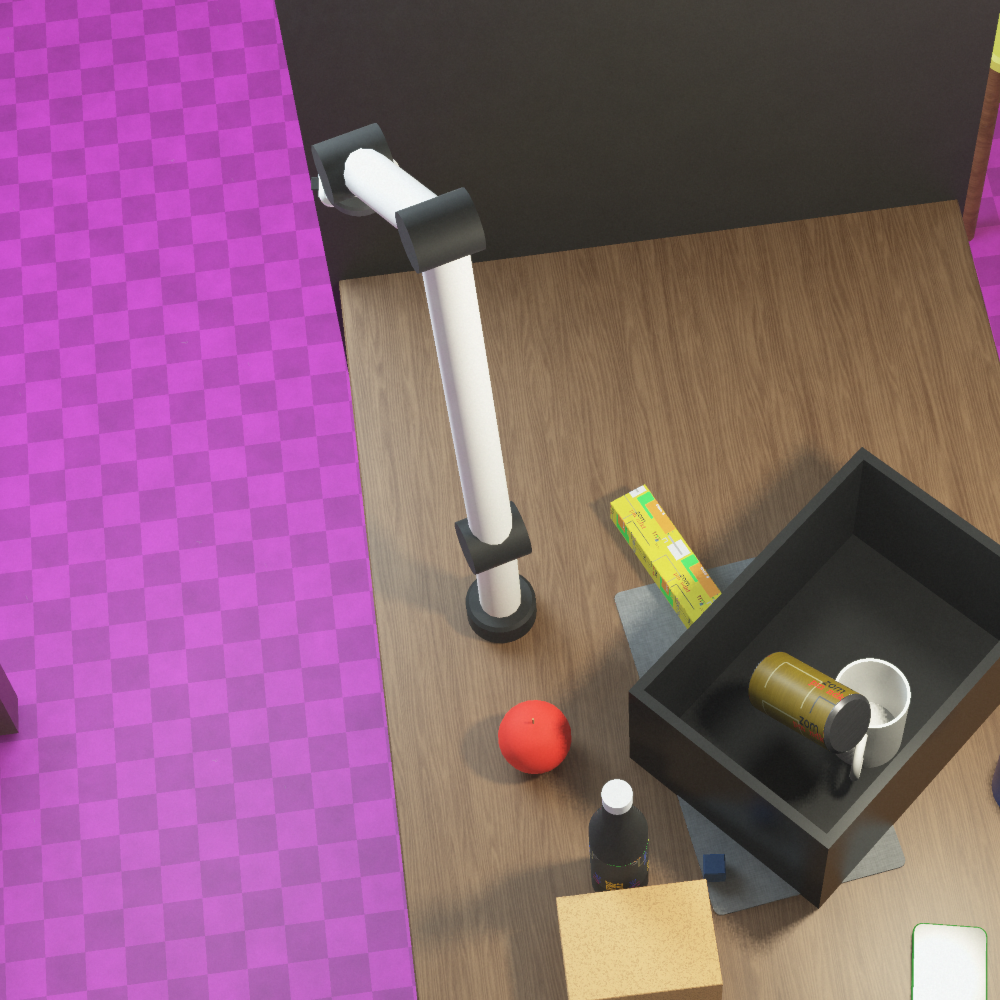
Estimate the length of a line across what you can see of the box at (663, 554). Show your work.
Physical size ~ 5.3 cm
Endpoints: (645, 568), (684, 540)
Apparent size = sqrt((684 - 645)**2 + (568 - 540)**2) = 48 px
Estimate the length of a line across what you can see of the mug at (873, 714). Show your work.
Physical size ~ 11.9 cm
Endpoints: (873, 659), (873, 766)
Apparent size = 766 - 659 = 107 px
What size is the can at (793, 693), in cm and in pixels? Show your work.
Physical size ~ 13.2 cm
Endpoints: (753, 671), (864, 733)
Apparent size = sqrt((864 - 753)**2 + (733 - 671)**2) = 127 px
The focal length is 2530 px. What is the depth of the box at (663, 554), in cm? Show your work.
Distance = focal length * physical size / apparent size = 2530 * 5.3 / 48 = 279.4 cm
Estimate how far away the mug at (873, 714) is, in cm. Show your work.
Distance = focal length * physical size / apparent size = 2530 * 11.9 / 107 = 281.4 cm
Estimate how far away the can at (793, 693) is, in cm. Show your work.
Distance = focal length * physical size / apparent size = 2530 * 13.2 / 127 = 263.0 cm
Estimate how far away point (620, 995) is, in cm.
252.1
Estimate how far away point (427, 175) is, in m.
2.886
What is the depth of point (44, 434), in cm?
396.0
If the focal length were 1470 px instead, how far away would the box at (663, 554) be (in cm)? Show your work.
Distance = focal length * physical size / apparent size = 1470 * 5.3 / 48 = 162.3 cm
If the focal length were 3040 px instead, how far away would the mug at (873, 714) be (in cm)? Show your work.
Distance = focal length * physical size / apparent size = 3040 * 11.9 / 107 = 338.1 cm
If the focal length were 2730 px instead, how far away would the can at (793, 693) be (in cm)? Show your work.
Distance = focal length * physical size / apparent size = 2730 * 13.2 / 127 = 283.7 cm
